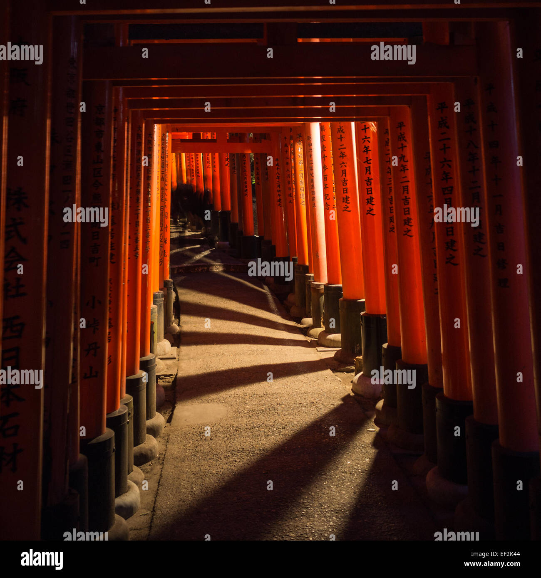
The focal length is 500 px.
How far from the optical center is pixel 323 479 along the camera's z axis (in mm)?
3637

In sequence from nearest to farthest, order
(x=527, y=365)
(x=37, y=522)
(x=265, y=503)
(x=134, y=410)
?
1. (x=37, y=522)
2. (x=527, y=365)
3. (x=265, y=503)
4. (x=134, y=410)

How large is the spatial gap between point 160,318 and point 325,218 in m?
2.85

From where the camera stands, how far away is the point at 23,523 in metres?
1.98

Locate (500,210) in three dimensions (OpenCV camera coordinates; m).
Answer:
(1.16, -0.39, 2.54)

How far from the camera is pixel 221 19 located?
230cm

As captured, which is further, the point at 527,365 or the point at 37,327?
the point at 527,365

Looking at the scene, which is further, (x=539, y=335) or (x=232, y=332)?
(x=232, y=332)

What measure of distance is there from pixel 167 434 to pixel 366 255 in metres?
2.80

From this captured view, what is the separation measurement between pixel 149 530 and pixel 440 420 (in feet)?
6.43

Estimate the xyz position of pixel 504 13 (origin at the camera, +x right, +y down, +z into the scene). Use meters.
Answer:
(1.03, -1.21, 2.22)

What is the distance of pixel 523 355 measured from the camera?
2.48 m

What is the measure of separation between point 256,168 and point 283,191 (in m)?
3.75

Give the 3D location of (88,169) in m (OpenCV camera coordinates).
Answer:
(-1.02, -0.67, 2.84)

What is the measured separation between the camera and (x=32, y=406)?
79.6 inches

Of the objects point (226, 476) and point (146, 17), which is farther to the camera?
point (226, 476)

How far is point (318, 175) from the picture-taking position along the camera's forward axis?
26.2 ft

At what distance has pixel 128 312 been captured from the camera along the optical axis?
4109 millimetres

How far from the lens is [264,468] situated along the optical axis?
150 inches

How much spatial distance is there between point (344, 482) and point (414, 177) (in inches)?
89.4

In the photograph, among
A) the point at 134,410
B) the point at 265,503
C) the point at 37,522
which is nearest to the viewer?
the point at 37,522

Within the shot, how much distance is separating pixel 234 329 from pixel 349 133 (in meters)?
3.65

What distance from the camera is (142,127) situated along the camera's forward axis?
168 inches
